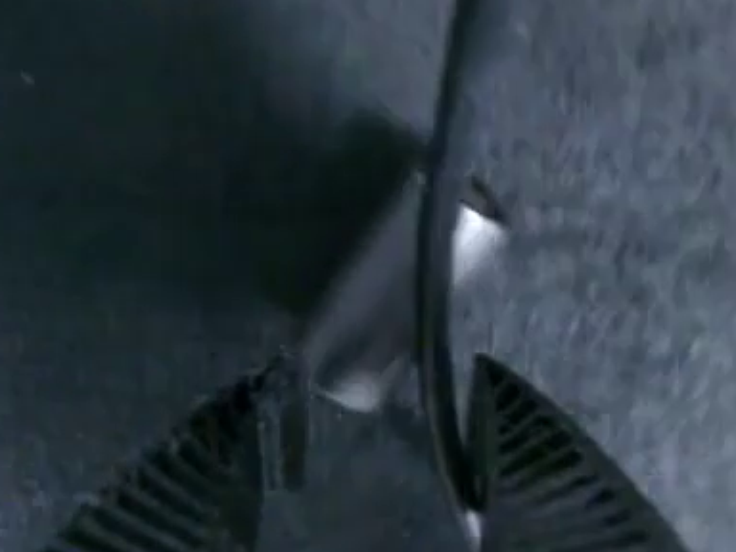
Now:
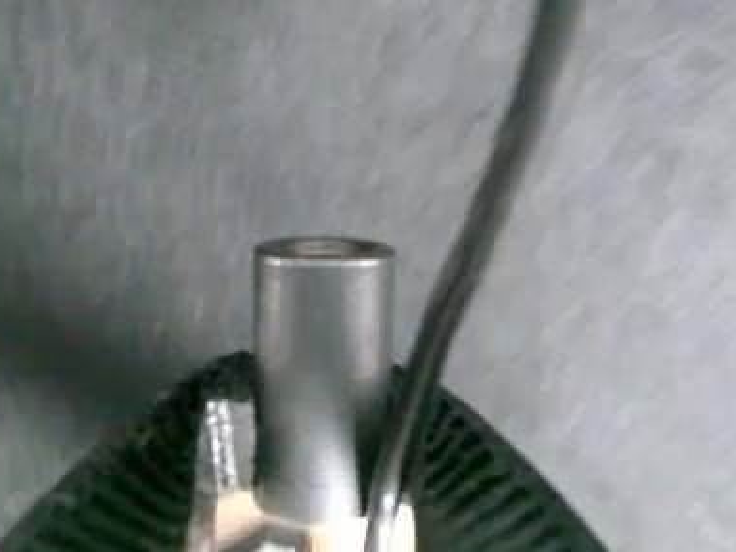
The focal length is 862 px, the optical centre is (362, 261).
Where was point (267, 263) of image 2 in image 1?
moved
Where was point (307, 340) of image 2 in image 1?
moved
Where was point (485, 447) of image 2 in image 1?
on the gripper
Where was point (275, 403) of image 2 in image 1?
moved
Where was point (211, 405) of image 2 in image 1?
on the gripper
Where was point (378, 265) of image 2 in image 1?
moved
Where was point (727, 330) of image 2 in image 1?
out of view
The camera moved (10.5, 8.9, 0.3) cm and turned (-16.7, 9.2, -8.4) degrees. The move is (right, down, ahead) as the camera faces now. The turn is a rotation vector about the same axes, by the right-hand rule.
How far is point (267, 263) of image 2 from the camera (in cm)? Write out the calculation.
In image 1: it moved, so can't triangulate
Depth by eye ≈ 10.7 cm
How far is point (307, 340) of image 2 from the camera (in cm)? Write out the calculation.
In image 1: it moved, so can't triangulate
Depth by eye ≈ 10.8 cm
